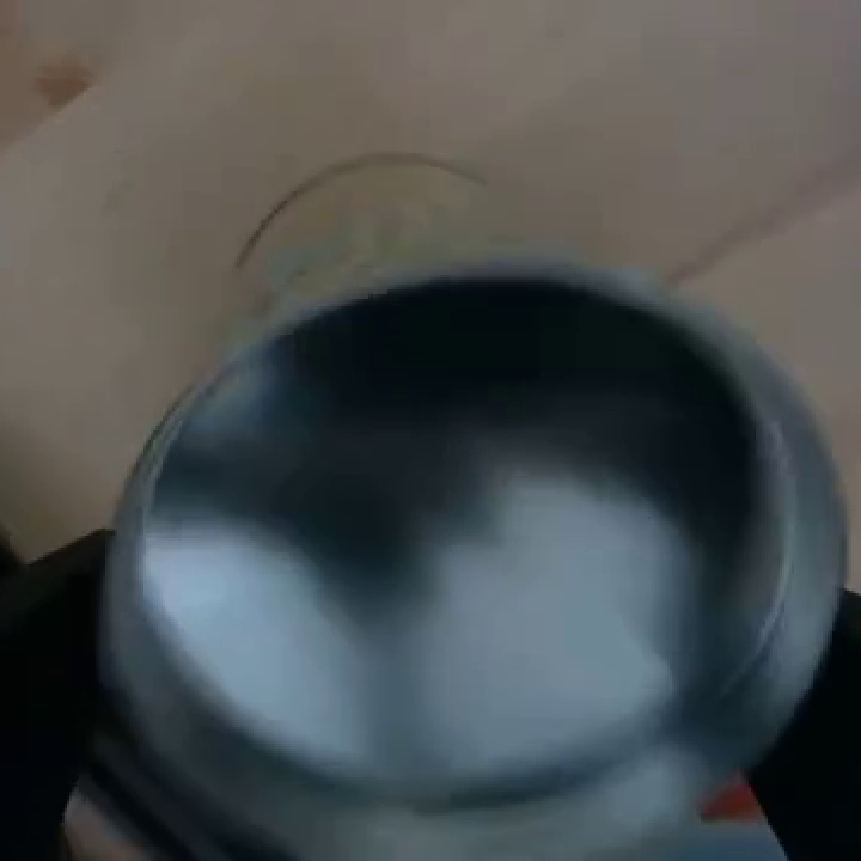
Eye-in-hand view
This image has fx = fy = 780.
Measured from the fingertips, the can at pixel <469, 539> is 24 mm away.
